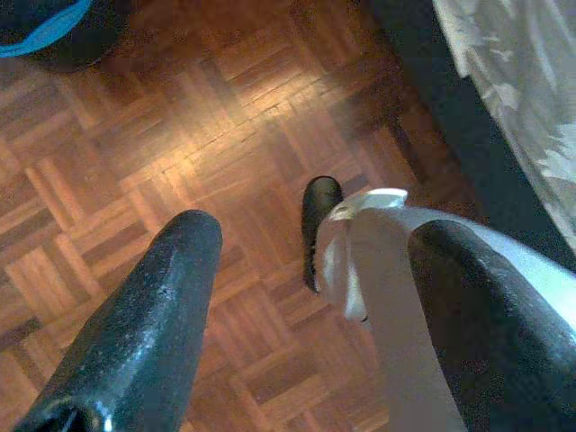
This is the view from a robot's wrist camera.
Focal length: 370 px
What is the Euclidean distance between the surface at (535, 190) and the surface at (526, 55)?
My estimate is 16.6 cm.
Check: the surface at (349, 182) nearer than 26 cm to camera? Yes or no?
No.
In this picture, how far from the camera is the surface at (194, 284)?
I'd estimate 7.3 cm.
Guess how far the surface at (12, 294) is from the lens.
63.8 cm.
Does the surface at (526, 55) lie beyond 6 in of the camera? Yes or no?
Yes.
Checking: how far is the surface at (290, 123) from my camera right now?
I'd say 61.8 cm.
